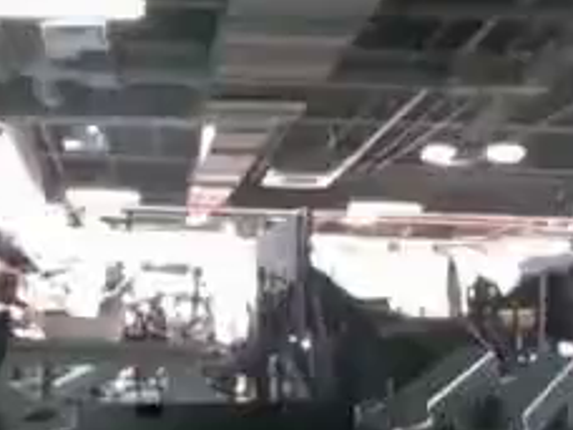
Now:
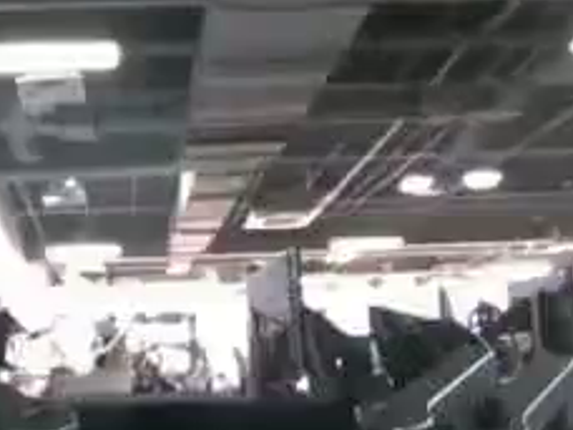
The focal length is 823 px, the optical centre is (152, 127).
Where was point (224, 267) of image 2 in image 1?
[242, 221]
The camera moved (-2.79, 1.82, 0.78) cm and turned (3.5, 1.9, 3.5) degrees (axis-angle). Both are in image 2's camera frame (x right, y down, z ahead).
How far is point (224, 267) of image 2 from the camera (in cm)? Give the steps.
In image 1: (242, 221)
Lens distortion: small
Without the rotation = (242, 221) rotated by (-3.5, -1.9, -3.5) degrees = (222, 267)
Parallax in x = 222 - 224 = -2 px, too small to triangulate
Depth: about 417.7 cm
